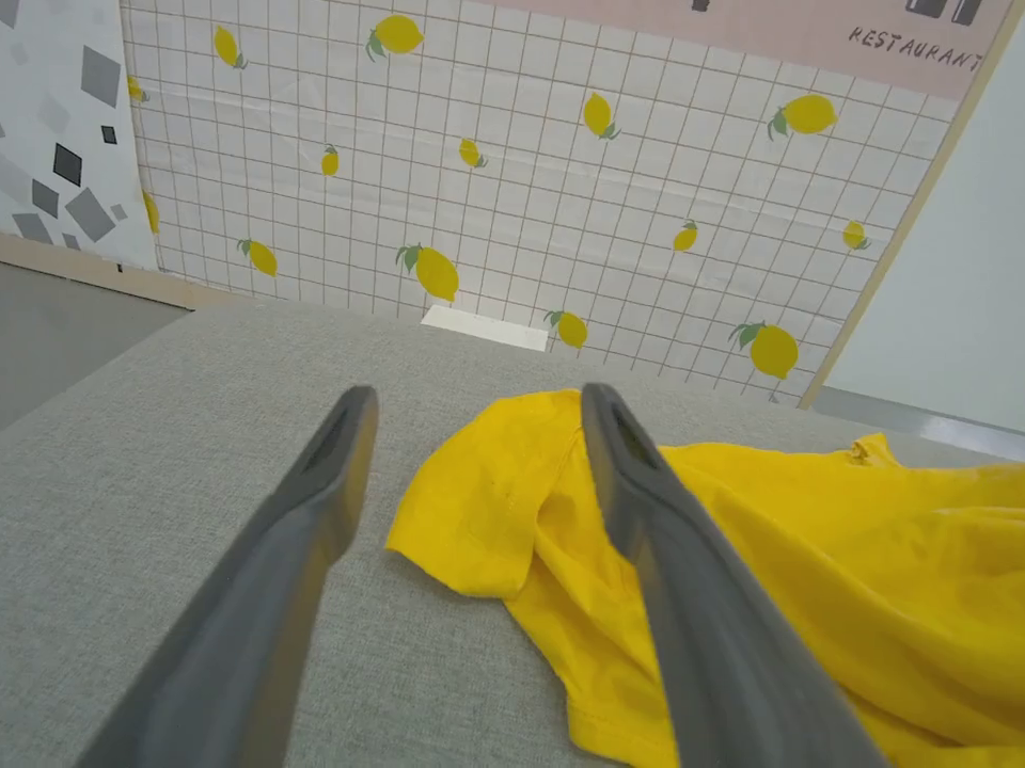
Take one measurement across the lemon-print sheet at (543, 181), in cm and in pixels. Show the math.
Actual size ≈ 121.7 cm
Endpoints: (134, 96), (884, 252)
Apparent size = √((884 − 134)² + (252 − 96)²) = 766 px
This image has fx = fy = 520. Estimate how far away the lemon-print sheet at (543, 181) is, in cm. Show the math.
Depth = focal length × actual size ÷ apparent size = 520 × 121.7 ÷ 766 = 82.6 cm
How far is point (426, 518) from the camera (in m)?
0.218
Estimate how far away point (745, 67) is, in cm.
67.9
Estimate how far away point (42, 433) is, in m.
0.275
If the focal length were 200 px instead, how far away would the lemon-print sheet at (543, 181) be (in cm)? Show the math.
Depth = focal length × actual size ÷ apparent size = 200 × 121.7 ÷ 766 = 31.8 cm
